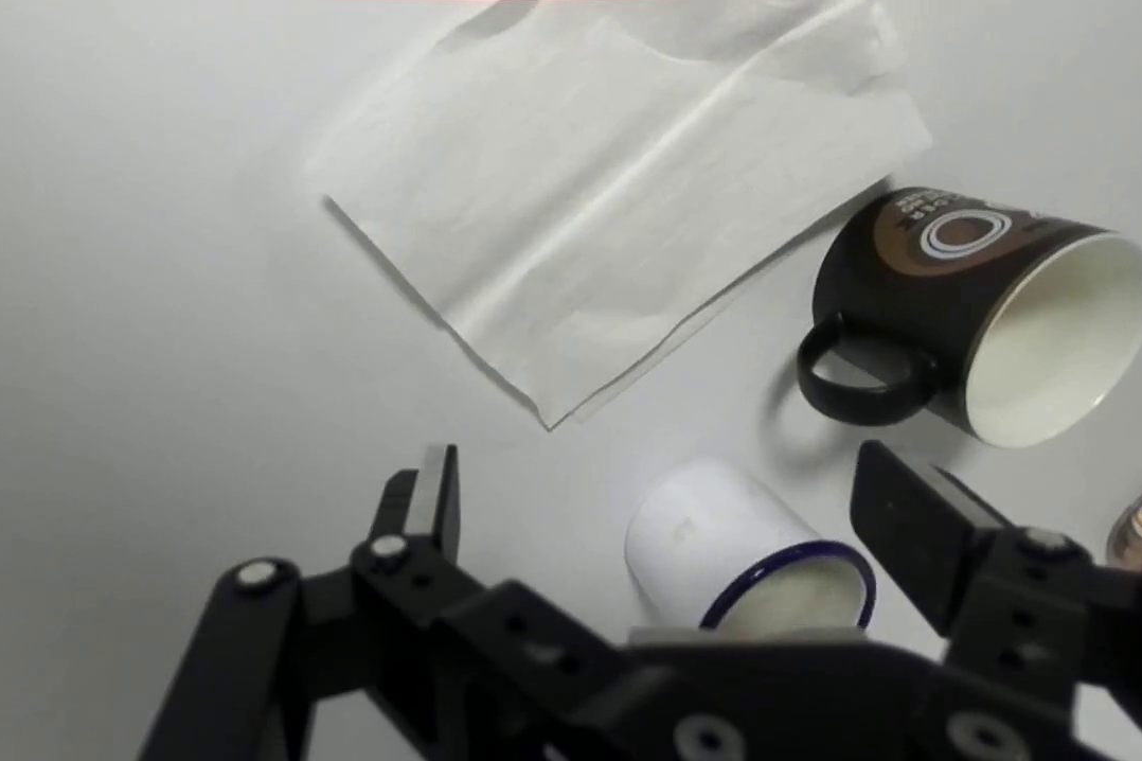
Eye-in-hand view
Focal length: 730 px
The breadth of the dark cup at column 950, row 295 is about 89 mm.
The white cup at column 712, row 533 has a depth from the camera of 328 mm.
